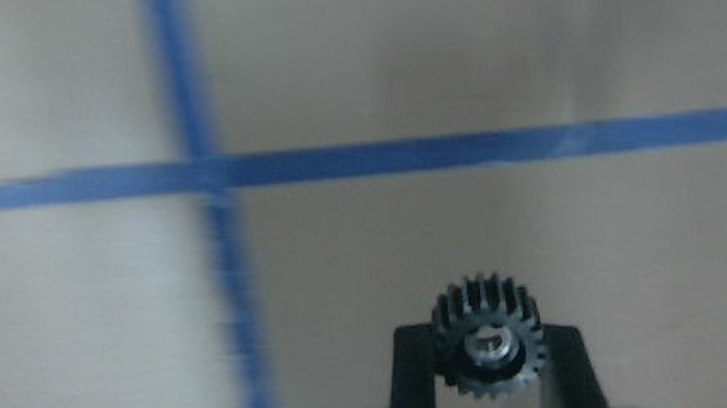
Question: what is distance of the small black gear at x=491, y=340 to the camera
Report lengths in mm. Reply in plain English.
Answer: In this image, the depth of the small black gear at x=491, y=340 is roughly 153 mm.

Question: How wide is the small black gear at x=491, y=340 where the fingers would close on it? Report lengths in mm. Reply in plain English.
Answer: To fit around the small black gear at x=491, y=340, the fingers should spread 21 mm.

